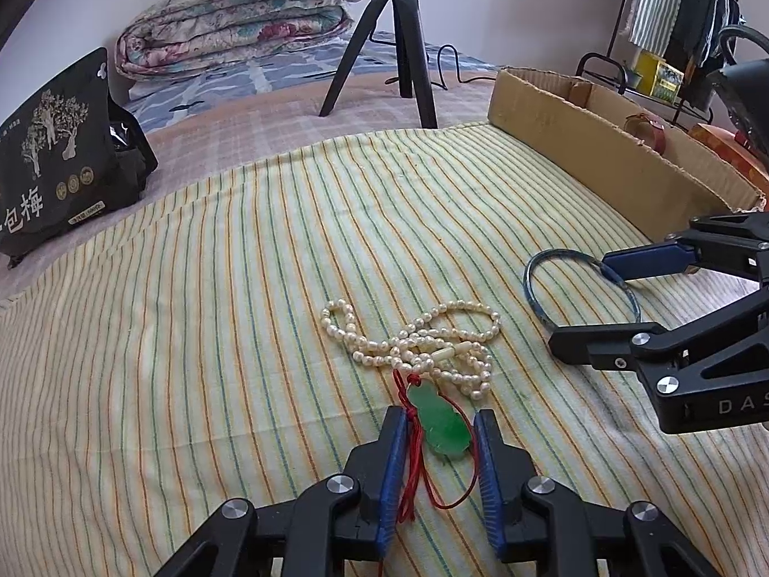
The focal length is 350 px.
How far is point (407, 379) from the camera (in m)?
0.131
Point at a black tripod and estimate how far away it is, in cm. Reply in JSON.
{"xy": [408, 54], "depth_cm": 24.7}
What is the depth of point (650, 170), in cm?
18.5
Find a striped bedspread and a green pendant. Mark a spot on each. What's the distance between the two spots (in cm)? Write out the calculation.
Striped bedspread: at (164, 375), depth ~ 11.7 cm
Green pendant: at (442, 423), depth ~ 12.1 cm
Difference in the image plane ~ 12.3 cm
Depth difference = 12.1 - 11.7 = 0.4 cm
Straight-line distance = sqrt(difference in the image plane**2 + depth difference**2) = sqrt(12.3**2 + 0.4**2) = 12.3 cm
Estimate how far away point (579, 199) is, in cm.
23.3
